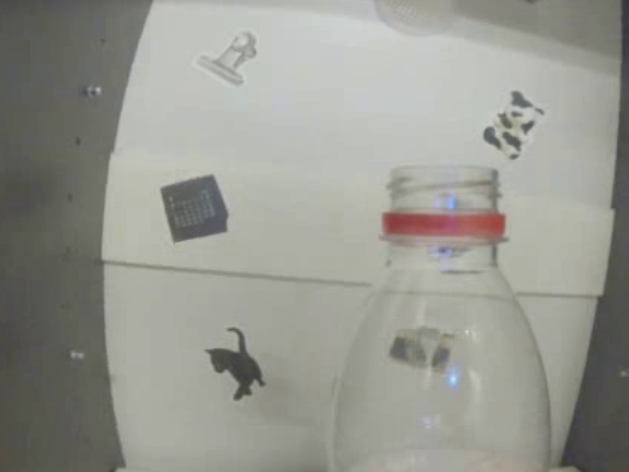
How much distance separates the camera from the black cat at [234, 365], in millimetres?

325 mm or so.

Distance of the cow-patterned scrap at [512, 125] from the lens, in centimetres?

I'd say 32.1 cm.

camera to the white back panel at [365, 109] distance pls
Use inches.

The white back panel at [365, 109] sits about 12.5 in away.

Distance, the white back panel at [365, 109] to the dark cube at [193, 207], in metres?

Roughly 0.137 m in a straight line.

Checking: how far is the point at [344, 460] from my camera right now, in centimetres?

It's about 11.3 cm away.

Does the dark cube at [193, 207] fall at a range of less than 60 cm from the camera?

yes

